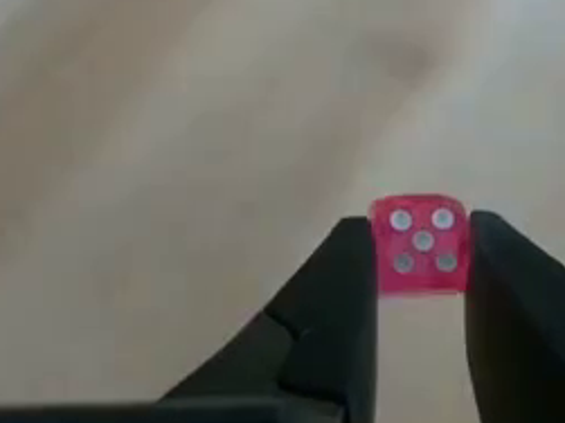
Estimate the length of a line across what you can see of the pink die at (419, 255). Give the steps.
Physical size ≈ 1.4 cm
Endpoints: (419, 194), (419, 293)
Size in the image = 293 - 194 = 99 px
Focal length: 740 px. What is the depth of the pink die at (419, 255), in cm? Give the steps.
Depth = focal length * physical size / size in the image = 740 * 1.4 / 99 = 10.5 cm
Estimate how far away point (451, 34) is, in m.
0.15
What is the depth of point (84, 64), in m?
0.14
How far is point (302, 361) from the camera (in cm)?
6.6
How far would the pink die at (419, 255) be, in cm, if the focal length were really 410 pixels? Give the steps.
Depth = focal length * physical size / size in the image = 410 * 1.4 / 99 = 5.8 cm
